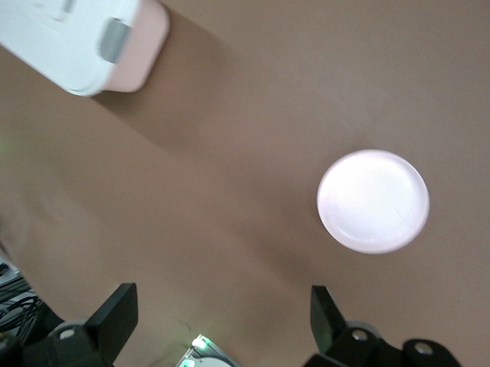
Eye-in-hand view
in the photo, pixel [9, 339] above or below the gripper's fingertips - Below
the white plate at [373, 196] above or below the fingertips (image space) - Above
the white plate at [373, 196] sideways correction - Right by 245 millimetres
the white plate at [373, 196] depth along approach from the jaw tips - 374 millimetres
